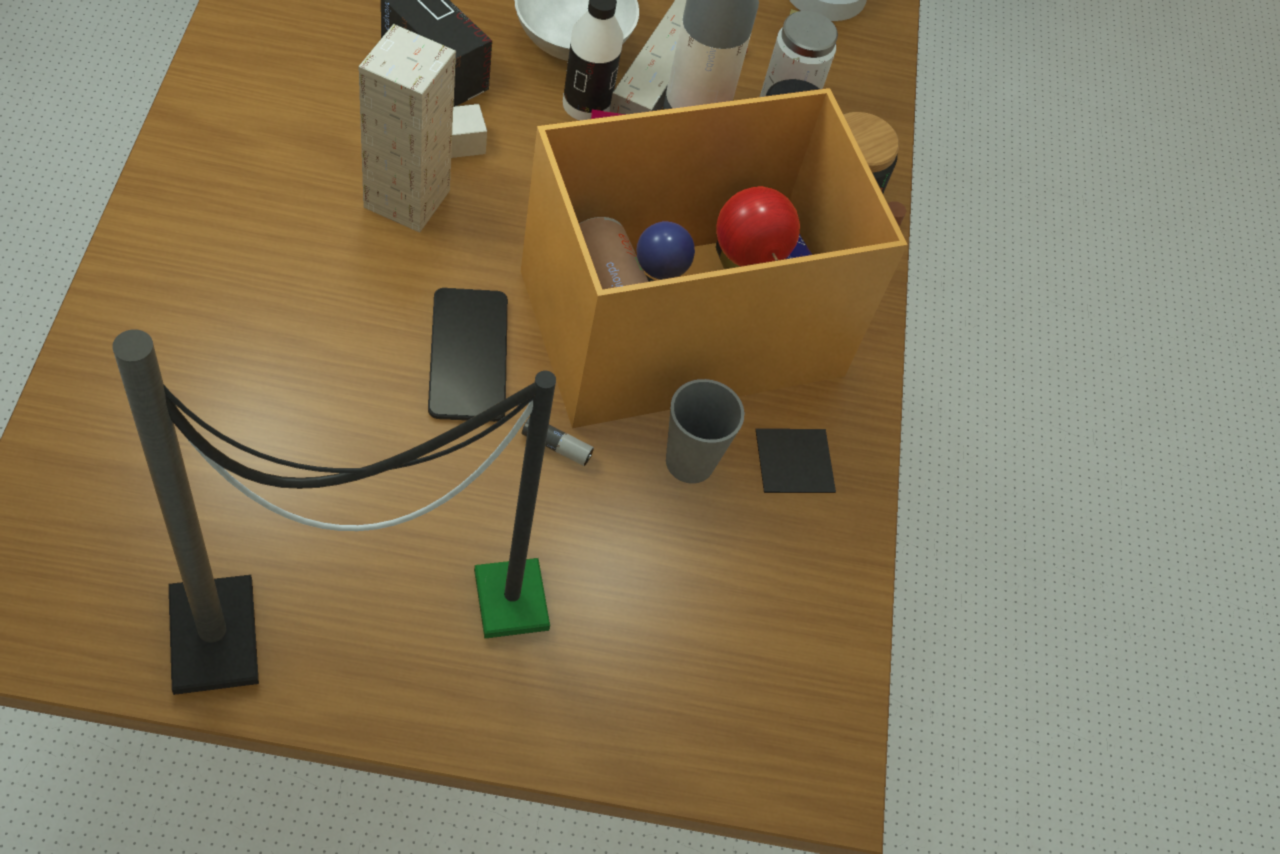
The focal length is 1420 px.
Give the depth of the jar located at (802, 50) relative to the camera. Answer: 1.57 meters
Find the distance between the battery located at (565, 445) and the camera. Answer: 1.38 meters
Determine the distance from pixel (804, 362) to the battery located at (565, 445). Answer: 0.26 meters
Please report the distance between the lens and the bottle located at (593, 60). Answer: 1.55 meters
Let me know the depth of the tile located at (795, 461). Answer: 1.43 meters
